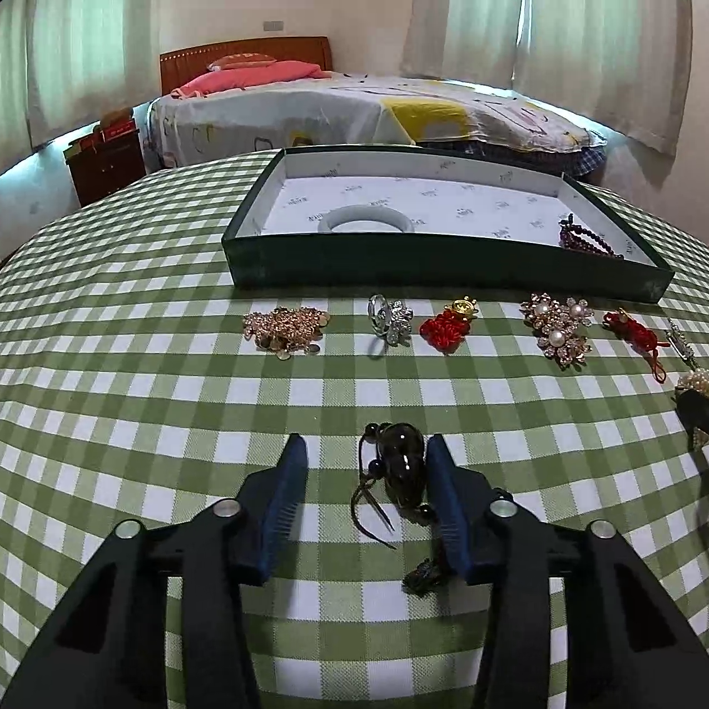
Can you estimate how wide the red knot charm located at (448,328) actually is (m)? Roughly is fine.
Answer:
0.02 m
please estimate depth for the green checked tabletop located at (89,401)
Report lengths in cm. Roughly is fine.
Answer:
14 cm
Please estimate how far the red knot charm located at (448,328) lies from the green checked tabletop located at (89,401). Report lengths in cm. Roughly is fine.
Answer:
19 cm
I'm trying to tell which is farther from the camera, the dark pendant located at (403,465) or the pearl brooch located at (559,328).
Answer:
the pearl brooch
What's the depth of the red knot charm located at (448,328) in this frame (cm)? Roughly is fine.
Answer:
17 cm
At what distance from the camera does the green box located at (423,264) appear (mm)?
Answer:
187 mm
